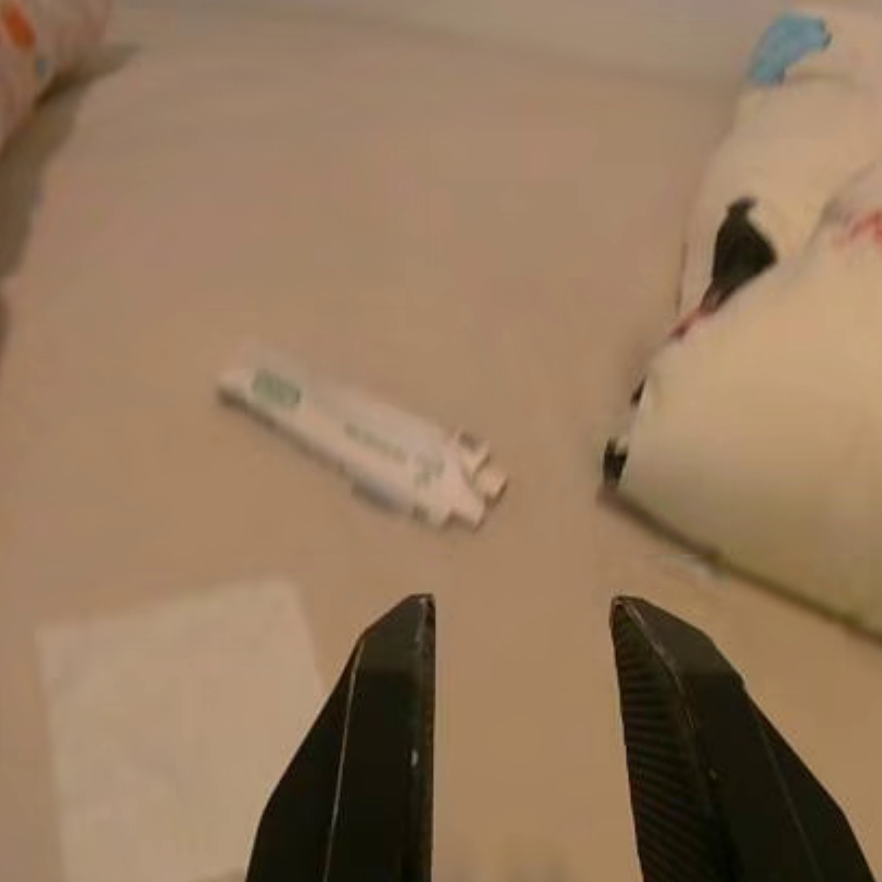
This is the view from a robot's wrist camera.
Q: Give the 3D distance separating the tissue and the tube.
A: Approx. 156 millimetres
Q: Which object, the tube or the tissue, has more distance to the camera?
A: The tube
Q: how long the tube is?
A: Approx. 145 millimetres
